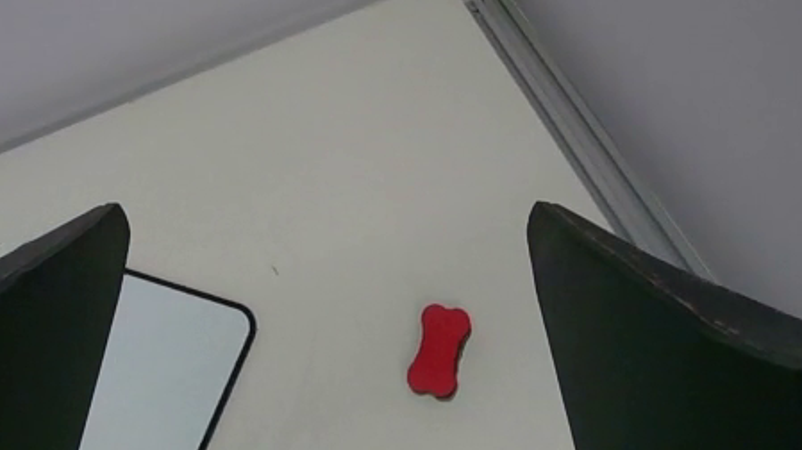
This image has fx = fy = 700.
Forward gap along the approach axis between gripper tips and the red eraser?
0.159 m

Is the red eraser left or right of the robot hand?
right

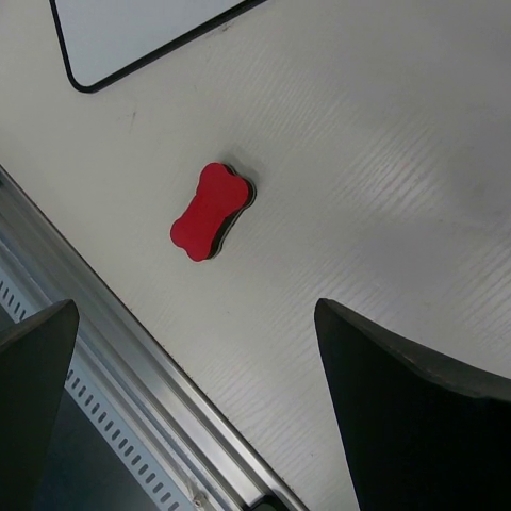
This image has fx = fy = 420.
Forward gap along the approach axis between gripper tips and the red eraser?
0.143 m

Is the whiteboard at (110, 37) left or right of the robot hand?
left

